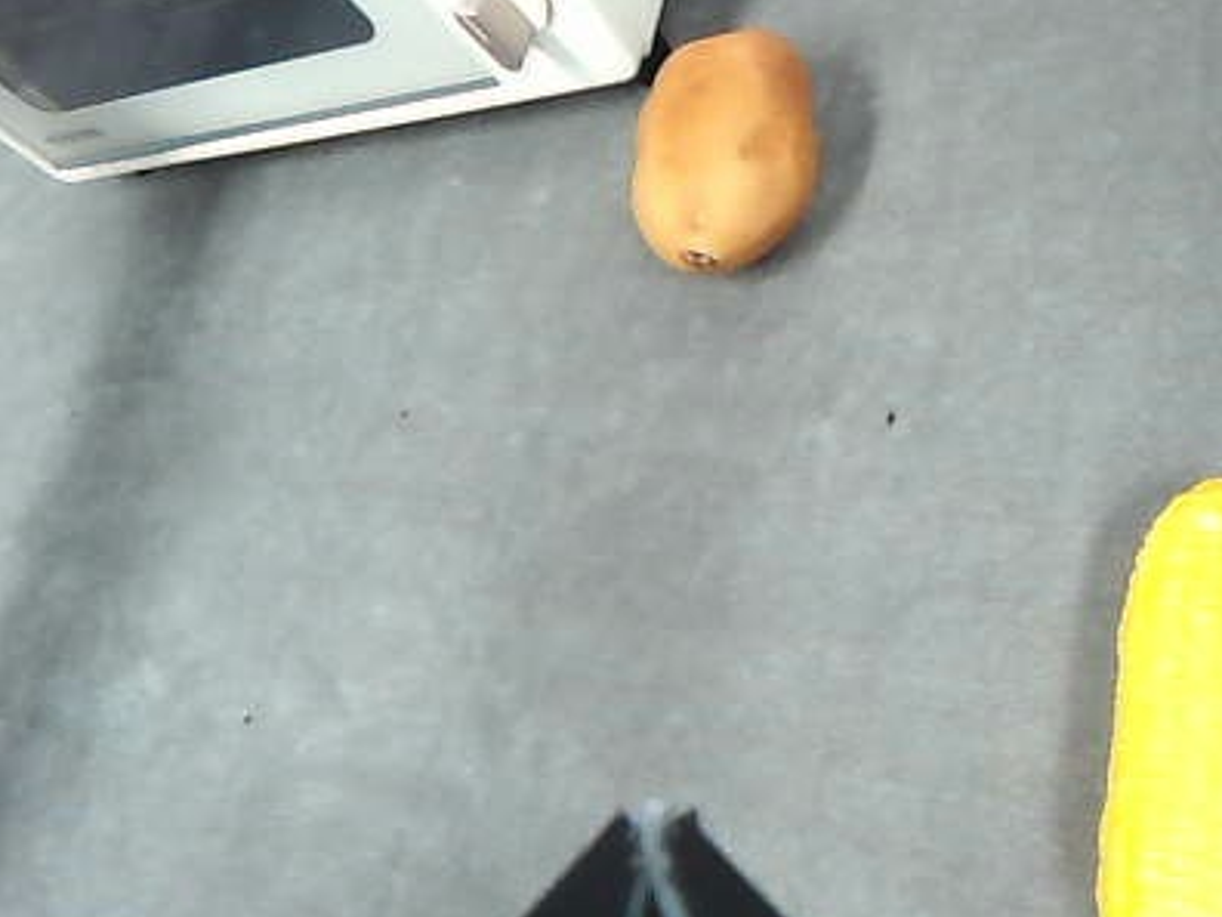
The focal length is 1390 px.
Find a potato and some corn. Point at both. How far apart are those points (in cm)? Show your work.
Potato: pixel (723, 171), depth ~ 45.6 cm
Corn: pixel (1198, 835), depth ~ 32.1 cm
Gap in the image plane ~ 21.9 cm
Depth gap = 45.6 - 32.1 = 13.5 cm
Total distance = sqrt(gap in the image plane**2 + depth gap**2) = sqrt(21.9**2 + 13.5**2) = 25.7 cm
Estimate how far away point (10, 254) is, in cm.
75.9
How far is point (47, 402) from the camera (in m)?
0.690
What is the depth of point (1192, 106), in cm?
43.6
